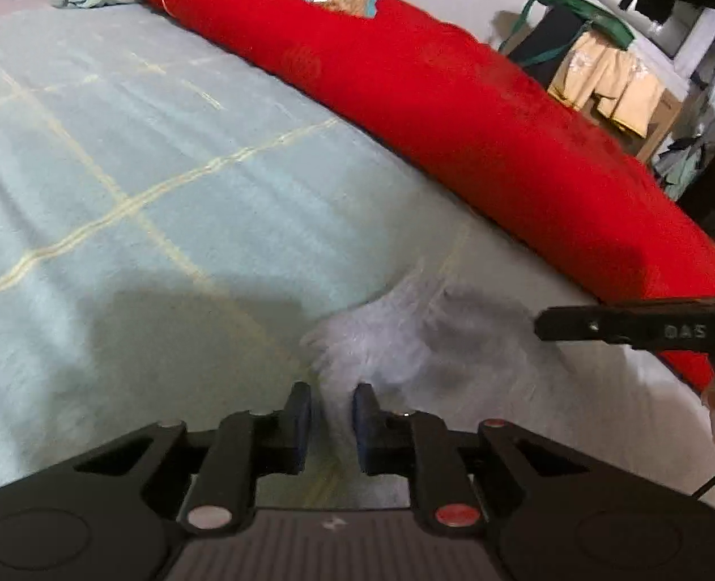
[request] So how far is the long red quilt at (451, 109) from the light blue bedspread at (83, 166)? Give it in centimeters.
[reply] About 29.3 cm apart.
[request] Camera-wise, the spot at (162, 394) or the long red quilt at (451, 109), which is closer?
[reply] I'd say the spot at (162, 394).
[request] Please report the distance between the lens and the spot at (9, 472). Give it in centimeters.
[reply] I'd say 9.2 cm.
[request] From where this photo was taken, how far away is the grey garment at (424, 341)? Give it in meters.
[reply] Around 0.201 m.
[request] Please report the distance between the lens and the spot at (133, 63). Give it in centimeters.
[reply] Looks like 29.7 cm.
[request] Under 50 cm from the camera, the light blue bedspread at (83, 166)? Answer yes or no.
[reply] yes
